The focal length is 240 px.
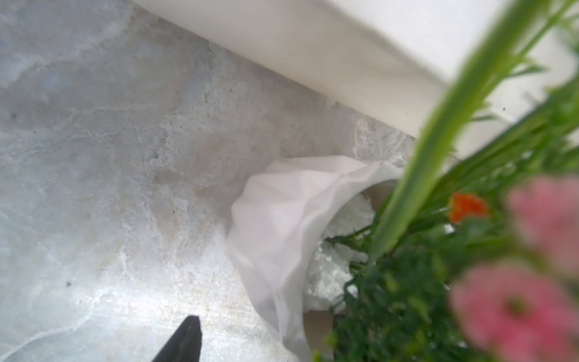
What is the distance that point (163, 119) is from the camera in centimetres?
12.7

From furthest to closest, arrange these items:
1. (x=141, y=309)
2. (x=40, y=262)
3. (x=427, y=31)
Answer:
(x=427, y=31)
(x=141, y=309)
(x=40, y=262)

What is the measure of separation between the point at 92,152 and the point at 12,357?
10.3 cm

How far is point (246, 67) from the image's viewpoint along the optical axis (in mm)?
144

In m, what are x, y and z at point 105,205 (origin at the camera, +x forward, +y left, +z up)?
(0.119, 0.096, -0.012)

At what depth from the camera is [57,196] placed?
10.9 cm

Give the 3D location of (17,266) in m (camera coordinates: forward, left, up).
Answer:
(0.105, 0.131, -0.039)

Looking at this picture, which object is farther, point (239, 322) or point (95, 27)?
point (239, 322)

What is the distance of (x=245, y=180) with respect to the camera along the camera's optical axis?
0.150 m

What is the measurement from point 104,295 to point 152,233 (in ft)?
0.126

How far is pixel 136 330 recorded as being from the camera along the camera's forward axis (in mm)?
129

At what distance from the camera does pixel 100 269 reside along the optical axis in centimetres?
12.0

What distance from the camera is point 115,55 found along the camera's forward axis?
116 millimetres

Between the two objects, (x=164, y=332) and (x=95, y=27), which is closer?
(x=95, y=27)

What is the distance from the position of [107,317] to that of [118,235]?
0.140 feet

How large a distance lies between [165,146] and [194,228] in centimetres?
4.6

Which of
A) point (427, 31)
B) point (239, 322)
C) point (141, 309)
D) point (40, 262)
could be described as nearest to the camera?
point (40, 262)

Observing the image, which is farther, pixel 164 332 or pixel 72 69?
pixel 164 332

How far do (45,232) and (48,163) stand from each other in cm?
3.2

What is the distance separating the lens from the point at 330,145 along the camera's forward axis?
17.3 centimetres

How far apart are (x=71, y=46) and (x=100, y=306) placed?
12.4 cm

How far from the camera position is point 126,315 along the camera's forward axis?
4.98 inches

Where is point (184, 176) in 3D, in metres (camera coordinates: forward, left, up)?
(0.134, 0.060, 0.002)
